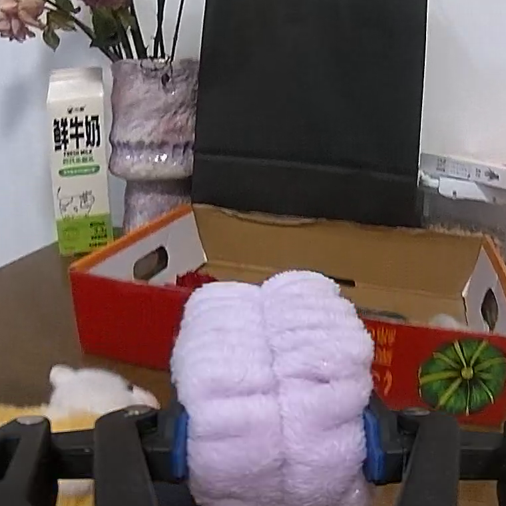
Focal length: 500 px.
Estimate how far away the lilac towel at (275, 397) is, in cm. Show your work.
Physical size ≈ 4.5 cm
Edges: (176, 397), (369, 397)
Size in the image = 369 − 176 = 193 px
Distance from the camera = focal length × physical size / size in the image = 500 × 4.5 / 193 = 11.7 cm
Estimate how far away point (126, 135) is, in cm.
55.3
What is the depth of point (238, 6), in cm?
49.1
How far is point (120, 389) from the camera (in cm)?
26.2
